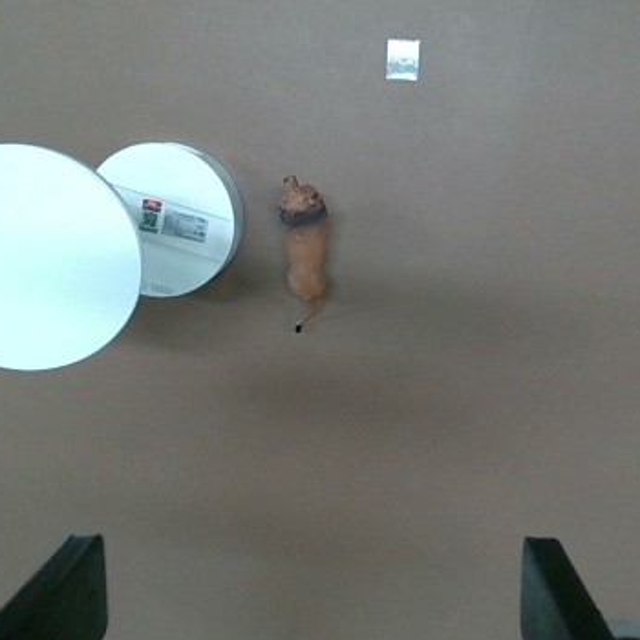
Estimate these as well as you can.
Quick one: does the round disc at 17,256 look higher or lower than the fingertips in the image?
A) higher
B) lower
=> A
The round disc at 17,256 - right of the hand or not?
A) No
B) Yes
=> A
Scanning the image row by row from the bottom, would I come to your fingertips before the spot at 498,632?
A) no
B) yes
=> A
